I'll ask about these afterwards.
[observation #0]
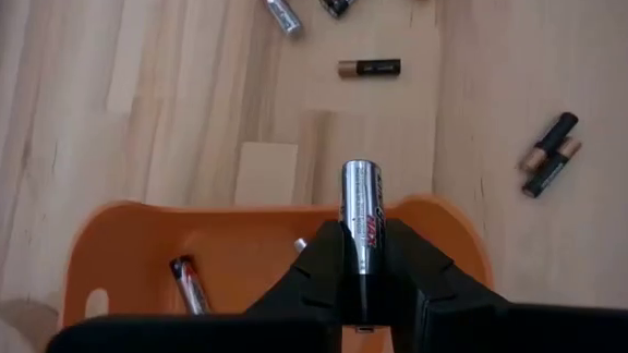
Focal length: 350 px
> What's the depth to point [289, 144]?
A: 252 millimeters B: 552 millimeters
A
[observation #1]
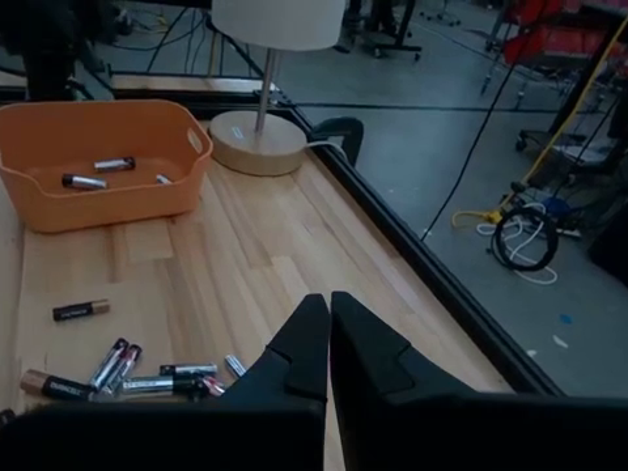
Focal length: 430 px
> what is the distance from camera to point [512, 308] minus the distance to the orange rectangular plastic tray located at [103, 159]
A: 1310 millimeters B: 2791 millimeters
A
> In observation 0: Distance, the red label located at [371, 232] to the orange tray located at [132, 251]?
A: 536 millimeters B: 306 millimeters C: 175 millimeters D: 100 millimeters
C
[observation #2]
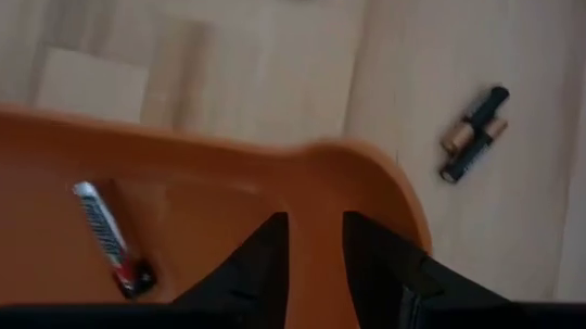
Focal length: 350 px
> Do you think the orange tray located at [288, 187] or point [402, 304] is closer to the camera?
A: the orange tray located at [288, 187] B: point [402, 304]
B
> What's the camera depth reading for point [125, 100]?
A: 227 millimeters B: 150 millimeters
B
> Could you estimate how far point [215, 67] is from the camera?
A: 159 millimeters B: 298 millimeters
A
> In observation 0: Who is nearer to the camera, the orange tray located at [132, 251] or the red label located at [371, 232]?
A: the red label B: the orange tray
A
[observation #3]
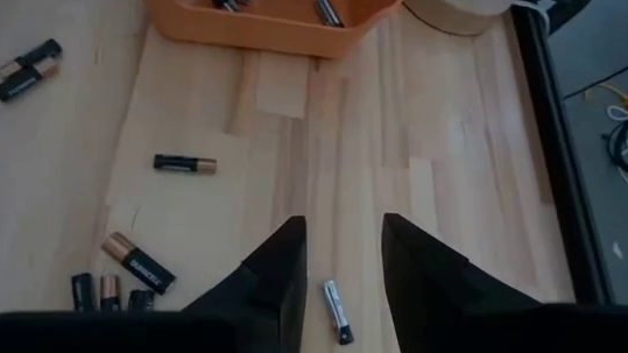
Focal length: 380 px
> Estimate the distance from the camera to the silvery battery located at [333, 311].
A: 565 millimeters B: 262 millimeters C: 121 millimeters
B
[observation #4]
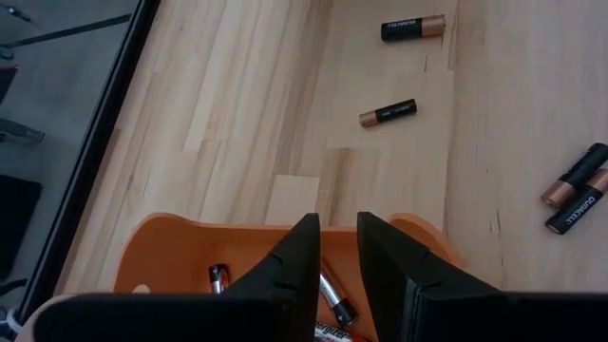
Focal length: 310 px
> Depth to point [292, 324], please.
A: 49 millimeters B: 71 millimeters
A
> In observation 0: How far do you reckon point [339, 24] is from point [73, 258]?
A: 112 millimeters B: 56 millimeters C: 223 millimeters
C
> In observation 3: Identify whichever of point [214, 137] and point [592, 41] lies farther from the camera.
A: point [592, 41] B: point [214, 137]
A
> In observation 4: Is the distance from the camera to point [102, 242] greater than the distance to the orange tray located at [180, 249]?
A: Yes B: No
A
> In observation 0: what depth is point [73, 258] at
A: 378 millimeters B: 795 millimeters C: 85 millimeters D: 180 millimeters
D
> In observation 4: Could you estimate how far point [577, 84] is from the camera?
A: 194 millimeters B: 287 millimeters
A
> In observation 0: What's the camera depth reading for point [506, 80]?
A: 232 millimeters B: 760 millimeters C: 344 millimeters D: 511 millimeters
A
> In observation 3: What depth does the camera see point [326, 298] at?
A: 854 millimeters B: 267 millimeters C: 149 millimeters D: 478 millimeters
B
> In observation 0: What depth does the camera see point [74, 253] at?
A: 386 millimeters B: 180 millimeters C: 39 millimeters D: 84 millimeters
B
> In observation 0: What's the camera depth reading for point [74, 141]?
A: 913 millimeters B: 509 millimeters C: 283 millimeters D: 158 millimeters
C
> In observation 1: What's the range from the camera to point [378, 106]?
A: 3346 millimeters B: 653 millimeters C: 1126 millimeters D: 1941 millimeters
A
